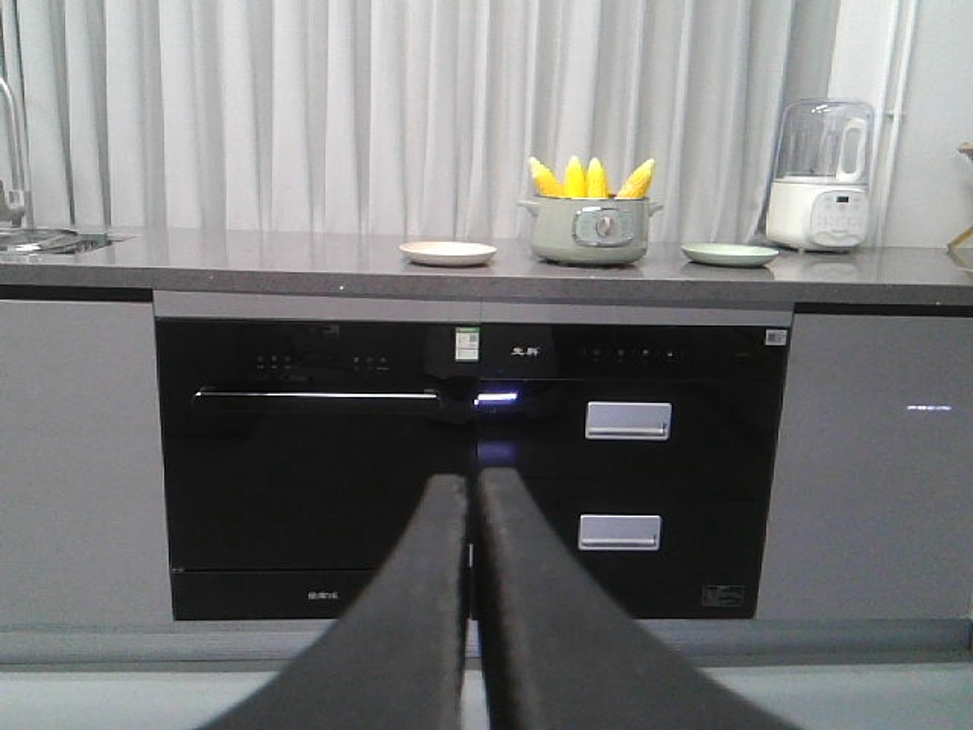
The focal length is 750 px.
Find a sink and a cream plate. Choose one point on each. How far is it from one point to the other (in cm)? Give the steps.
Sink: pixel (38, 239), depth ≈ 158.2 cm
Cream plate: pixel (447, 253), depth ≈ 156.6 cm
Offset in the image plane ≈ 85.3 cm
Depth offset = 158.2 - 156.6 = 1.6 cm
Straight-line distance = √(offset in the image plane² + depth offset²) = √(85.3² + 1.6²) = 85.3 cm
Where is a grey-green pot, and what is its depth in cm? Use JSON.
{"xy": [589, 228], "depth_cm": 143.9}
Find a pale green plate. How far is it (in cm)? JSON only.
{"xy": [728, 254], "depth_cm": 154.0}
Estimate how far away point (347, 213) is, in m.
1.947
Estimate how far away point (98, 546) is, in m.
1.431
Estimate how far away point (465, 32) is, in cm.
184.1
